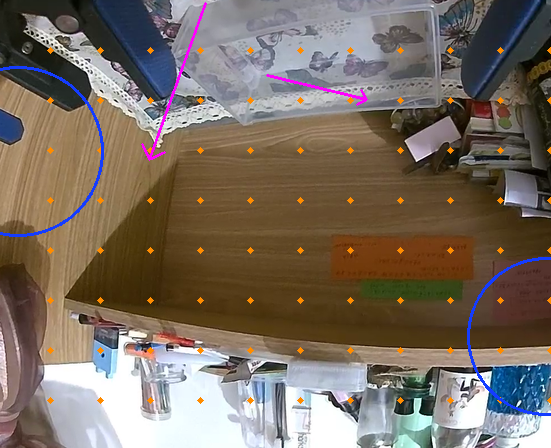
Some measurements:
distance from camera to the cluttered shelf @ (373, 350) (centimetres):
25.6
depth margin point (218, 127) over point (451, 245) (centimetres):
20.1
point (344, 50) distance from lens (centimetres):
37.8
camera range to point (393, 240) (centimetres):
47.6
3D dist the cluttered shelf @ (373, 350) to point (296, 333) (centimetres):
9.6
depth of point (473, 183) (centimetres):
43.7
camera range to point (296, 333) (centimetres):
33.4
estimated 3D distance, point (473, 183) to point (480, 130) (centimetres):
10.7
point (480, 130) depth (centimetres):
35.4
